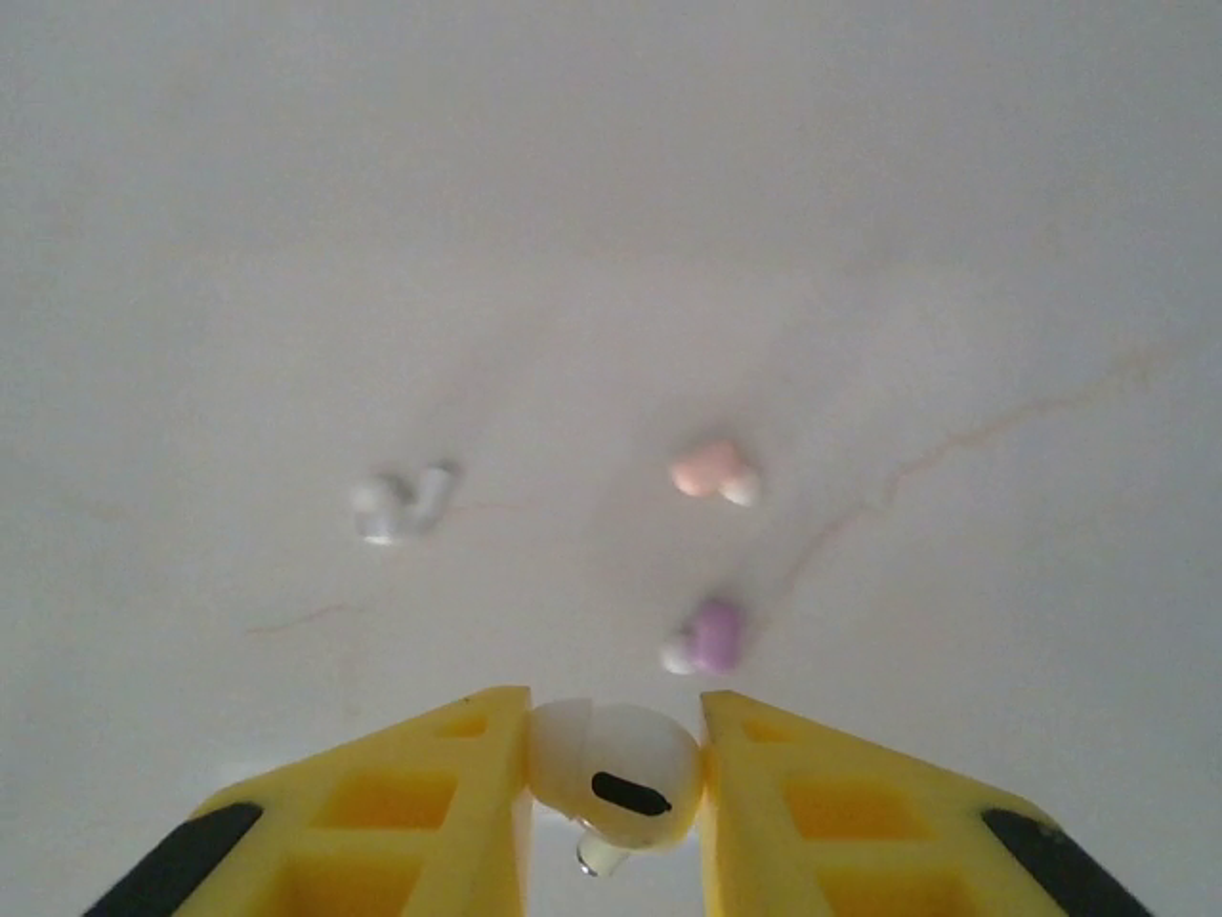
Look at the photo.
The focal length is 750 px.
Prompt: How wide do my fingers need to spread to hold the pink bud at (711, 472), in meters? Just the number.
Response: 0.018

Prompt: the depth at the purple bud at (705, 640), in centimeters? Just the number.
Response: 23.0

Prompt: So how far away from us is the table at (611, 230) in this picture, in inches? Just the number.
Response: 9.5

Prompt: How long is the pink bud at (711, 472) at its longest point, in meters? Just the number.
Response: 0.027

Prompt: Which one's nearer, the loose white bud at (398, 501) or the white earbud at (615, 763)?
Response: white earbud

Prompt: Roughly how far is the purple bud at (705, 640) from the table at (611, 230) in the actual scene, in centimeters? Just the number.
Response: 13.2

